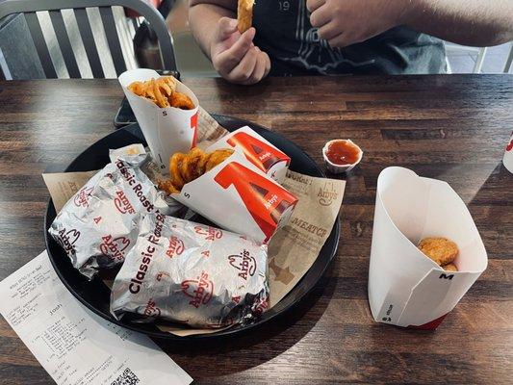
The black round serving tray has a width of 32.7 centimeters.
